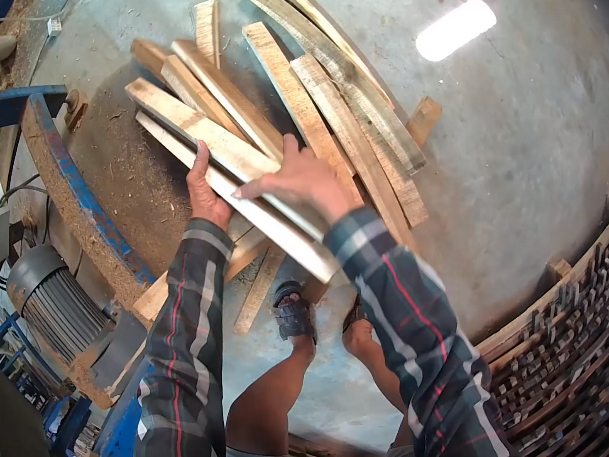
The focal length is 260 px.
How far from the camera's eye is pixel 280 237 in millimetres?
346

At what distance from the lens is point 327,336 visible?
0.748 m

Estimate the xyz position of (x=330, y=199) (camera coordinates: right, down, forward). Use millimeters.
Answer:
(28, -32, 278)

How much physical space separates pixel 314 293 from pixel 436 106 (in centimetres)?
51.9

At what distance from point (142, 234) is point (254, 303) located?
38.9cm

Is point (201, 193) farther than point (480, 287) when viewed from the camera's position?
No

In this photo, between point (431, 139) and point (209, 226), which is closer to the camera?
point (209, 226)

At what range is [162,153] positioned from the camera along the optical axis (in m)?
0.544

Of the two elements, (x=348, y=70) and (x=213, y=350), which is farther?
(x=348, y=70)

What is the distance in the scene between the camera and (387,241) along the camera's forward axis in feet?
0.903

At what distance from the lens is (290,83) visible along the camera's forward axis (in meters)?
0.433

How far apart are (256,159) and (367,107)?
9.36 inches

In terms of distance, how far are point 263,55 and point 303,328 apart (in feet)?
2.164

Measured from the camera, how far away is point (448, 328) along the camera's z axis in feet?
0.669

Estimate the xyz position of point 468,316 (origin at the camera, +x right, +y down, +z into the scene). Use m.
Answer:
(0.532, 0.274, 0.667)

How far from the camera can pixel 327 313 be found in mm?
714

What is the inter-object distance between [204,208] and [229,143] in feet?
0.351

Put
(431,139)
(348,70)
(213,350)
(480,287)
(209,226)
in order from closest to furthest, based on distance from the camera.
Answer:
(213,350) → (209,226) → (348,70) → (431,139) → (480,287)

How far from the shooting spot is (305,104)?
17.52 inches

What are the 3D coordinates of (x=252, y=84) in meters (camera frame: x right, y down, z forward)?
(-0.111, -0.312, 0.483)

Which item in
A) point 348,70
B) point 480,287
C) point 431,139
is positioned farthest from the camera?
point 480,287

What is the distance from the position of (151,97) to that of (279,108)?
0.276 meters

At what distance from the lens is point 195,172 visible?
14.29 inches
